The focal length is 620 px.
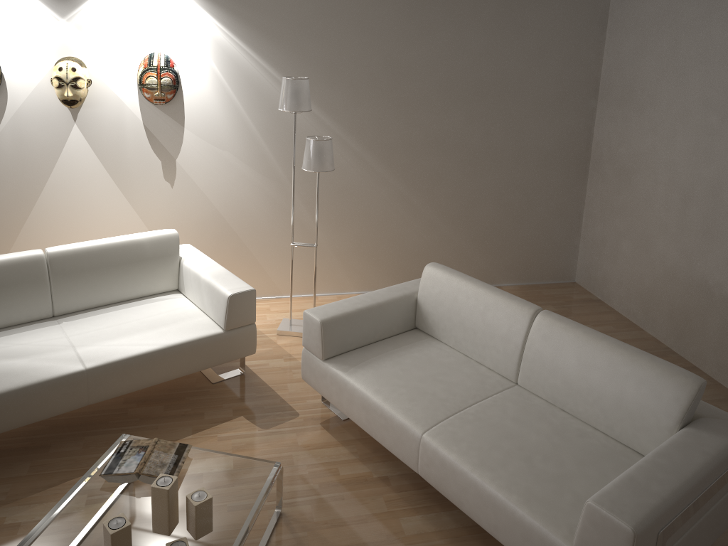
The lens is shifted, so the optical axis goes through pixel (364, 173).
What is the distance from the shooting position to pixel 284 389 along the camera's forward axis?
3.45m

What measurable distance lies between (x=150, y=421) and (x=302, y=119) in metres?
2.16

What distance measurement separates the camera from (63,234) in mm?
4177

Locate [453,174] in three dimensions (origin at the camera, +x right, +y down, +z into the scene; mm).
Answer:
(679, 9, 4741)

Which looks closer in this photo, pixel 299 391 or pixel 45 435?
pixel 45 435

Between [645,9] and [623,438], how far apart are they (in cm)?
303

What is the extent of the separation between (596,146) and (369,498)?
3297mm

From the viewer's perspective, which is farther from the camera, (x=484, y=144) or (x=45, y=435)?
(x=484, y=144)

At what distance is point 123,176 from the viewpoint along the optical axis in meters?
4.18

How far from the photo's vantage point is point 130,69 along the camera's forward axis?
4047 millimetres

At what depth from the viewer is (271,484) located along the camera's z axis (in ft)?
7.84

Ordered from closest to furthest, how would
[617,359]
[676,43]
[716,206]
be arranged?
[617,359]
[716,206]
[676,43]

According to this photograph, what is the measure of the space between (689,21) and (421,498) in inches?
127

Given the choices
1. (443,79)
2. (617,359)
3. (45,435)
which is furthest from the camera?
(443,79)

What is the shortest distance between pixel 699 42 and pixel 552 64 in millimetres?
1087

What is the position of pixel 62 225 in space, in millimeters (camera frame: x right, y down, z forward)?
(-2013, 350, 4163)

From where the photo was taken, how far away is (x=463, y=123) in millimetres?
4668

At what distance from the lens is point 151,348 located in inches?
121

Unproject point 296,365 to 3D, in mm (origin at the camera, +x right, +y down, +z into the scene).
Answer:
(-400, 1142, 3708)

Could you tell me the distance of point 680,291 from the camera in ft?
13.3

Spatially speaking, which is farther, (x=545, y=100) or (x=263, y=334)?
(x=545, y=100)

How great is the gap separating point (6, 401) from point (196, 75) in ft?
7.36

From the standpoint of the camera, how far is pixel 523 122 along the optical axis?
478cm
